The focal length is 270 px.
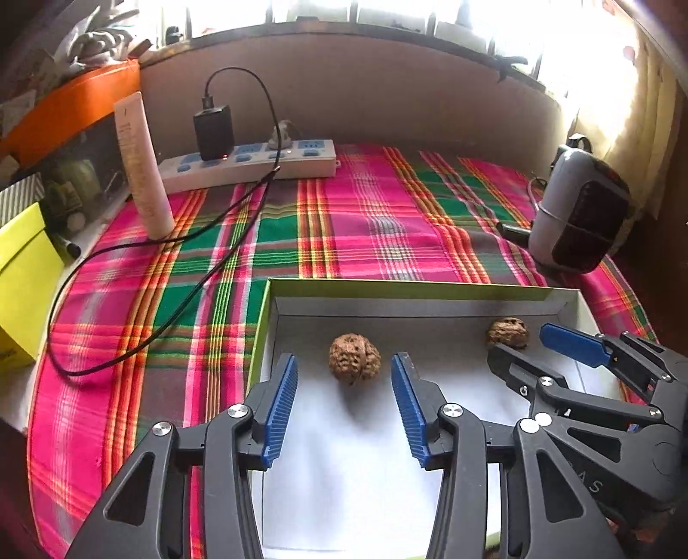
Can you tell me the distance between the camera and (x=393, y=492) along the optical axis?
0.105 m

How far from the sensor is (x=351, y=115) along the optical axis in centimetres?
37.8

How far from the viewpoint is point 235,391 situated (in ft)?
0.445

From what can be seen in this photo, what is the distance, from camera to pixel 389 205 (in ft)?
0.865

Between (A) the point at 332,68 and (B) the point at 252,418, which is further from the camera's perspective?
(A) the point at 332,68

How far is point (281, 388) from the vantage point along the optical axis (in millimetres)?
94

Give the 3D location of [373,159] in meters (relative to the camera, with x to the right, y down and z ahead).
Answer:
(0.042, -0.188, 0.343)

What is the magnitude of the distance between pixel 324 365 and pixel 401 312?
0.059 m

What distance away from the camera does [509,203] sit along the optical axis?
0.309 m

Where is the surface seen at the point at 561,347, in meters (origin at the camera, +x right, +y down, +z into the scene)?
(0.146, 0.037, 0.130)

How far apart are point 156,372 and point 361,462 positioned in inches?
5.40

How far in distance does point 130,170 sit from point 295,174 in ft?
0.608

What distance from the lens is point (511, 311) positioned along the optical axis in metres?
0.171

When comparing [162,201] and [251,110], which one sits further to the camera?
[251,110]

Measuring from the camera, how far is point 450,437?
68mm

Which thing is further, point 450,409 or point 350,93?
point 350,93

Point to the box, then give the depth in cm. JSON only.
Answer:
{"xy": [473, 296], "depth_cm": 15.7}

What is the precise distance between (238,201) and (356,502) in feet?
0.887
